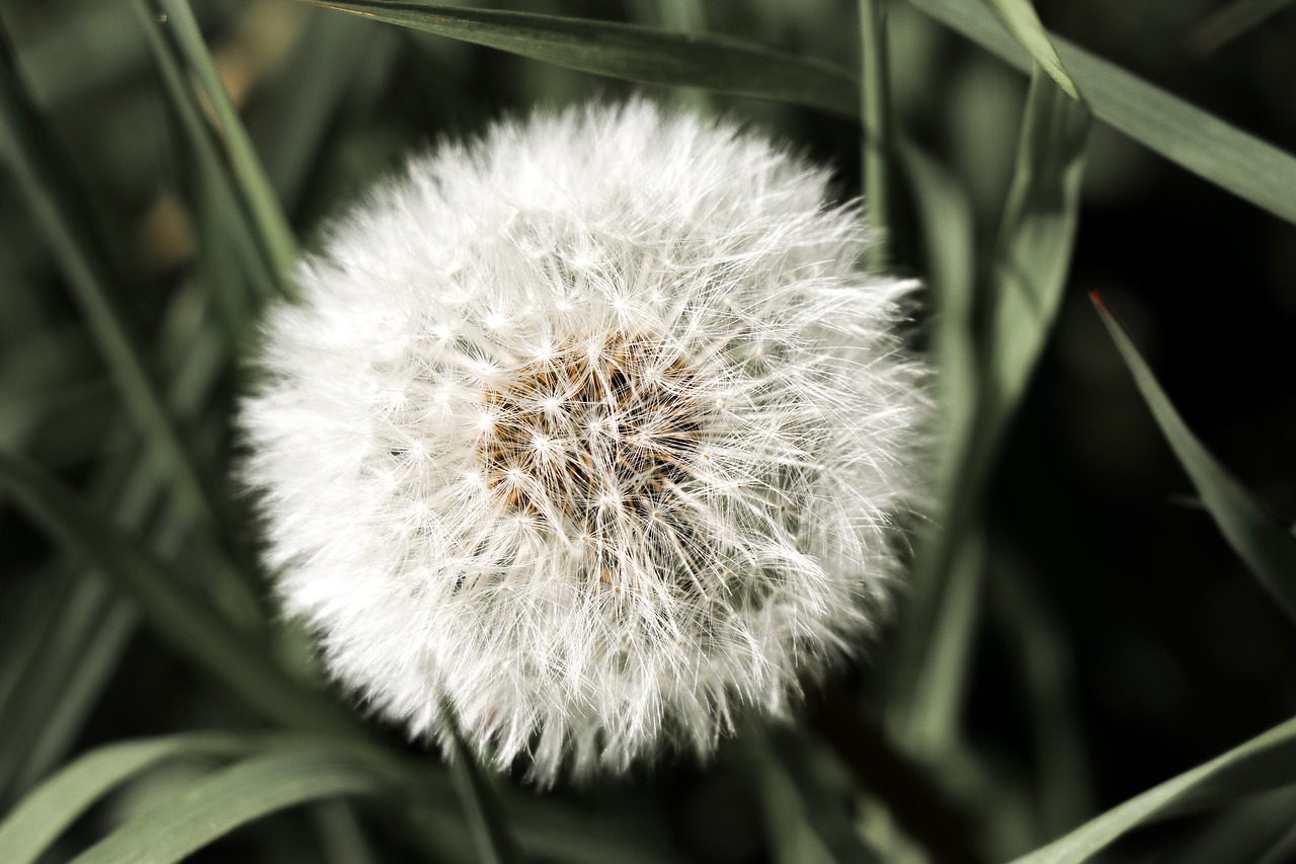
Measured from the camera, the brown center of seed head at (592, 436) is 83 mm away.
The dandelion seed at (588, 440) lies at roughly 83 mm from the camera.
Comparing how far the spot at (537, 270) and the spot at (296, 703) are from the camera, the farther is the spot at (296, 703).
